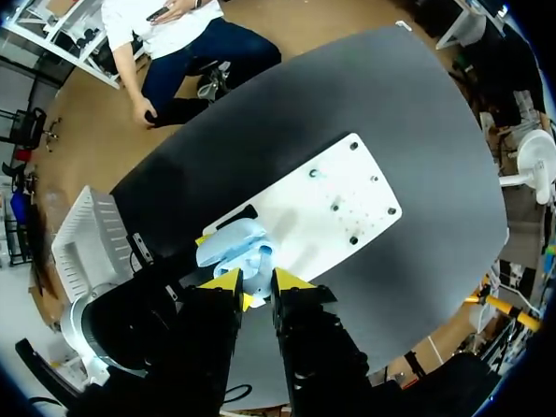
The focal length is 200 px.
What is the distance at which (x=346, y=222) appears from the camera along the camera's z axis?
291 mm

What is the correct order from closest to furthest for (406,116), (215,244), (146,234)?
(215,244) < (406,116) < (146,234)

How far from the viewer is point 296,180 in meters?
0.294

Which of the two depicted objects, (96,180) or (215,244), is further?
(96,180)

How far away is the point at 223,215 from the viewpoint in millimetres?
311

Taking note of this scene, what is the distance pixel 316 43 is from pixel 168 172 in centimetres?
134.8

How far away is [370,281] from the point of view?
0.980 feet

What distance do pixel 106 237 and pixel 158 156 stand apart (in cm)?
18.8

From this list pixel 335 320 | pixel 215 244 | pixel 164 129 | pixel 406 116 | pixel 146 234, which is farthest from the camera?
pixel 164 129

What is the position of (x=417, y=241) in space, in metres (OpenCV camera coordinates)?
(0.253, 0.062, 0.290)

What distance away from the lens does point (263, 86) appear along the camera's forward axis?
0.298 metres

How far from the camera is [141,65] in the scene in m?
1.062

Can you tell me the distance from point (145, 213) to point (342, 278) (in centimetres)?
37.8

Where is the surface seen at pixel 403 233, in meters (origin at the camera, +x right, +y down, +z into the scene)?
(0.217, 0.045, 0.292)

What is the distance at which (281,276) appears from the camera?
0.337ft

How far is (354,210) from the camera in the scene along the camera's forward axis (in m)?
0.290

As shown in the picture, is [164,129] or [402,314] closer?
[402,314]

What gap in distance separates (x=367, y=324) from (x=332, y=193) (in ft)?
0.860

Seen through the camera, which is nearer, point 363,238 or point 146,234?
point 363,238

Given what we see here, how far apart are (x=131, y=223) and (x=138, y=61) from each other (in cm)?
177.9

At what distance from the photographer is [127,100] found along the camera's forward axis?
3.664ft

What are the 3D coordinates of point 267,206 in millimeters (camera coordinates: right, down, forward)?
(-15, -4, 298)
